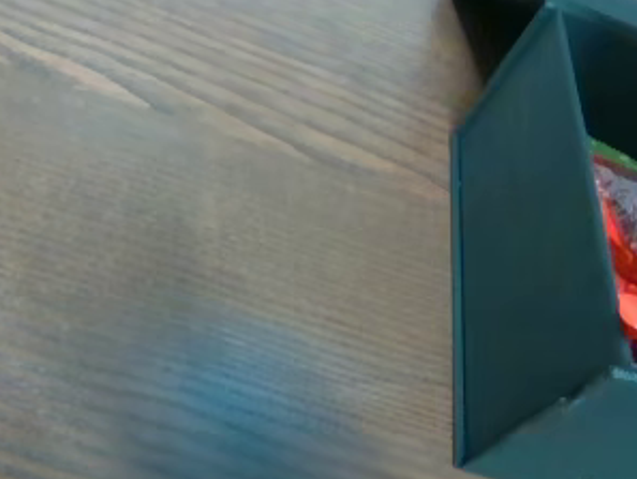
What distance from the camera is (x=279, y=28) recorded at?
0.37 metres

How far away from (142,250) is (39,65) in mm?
102

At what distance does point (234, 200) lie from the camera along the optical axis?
0.28 m

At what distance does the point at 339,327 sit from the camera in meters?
0.26

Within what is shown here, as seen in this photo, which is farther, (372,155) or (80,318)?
(372,155)

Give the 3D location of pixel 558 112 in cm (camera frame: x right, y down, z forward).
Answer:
(8.8, -4.7, 27.3)

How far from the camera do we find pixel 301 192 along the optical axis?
300mm

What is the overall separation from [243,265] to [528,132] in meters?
0.12

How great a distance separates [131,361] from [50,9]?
0.18 meters

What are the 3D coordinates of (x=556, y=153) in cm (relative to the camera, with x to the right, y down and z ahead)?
(8.4, -3.0, 26.3)

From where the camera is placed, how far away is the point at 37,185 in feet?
0.82

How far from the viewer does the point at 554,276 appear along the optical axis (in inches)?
9.25

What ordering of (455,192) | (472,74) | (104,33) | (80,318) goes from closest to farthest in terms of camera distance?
(80,318), (104,33), (455,192), (472,74)

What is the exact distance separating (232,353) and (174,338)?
21 millimetres

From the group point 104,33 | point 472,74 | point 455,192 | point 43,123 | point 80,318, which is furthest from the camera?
point 472,74

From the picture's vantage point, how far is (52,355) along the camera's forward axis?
8.37 inches

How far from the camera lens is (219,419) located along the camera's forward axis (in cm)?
22.2

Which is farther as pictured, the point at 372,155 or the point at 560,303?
the point at 372,155

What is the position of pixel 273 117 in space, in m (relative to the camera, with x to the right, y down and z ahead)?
(-0.022, -0.056, 0.323)

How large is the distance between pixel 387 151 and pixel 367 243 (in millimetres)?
62

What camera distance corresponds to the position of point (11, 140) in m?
0.26

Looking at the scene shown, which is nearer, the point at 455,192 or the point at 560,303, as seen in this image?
the point at 560,303

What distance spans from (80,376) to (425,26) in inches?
11.85
